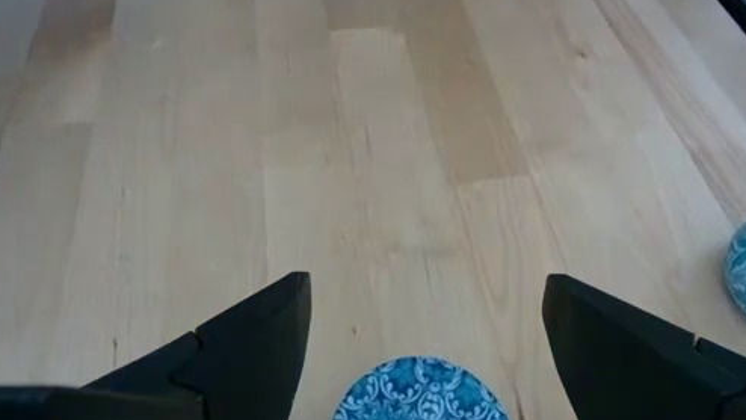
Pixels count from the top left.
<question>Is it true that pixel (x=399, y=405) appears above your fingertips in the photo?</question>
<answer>no</answer>
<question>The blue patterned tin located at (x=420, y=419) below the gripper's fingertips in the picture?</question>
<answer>yes</answer>
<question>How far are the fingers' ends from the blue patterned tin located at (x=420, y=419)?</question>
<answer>around 7.5 cm</answer>
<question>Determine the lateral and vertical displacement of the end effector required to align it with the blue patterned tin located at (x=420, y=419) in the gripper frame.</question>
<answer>0.3 cm to the right and 6.7 cm down</answer>
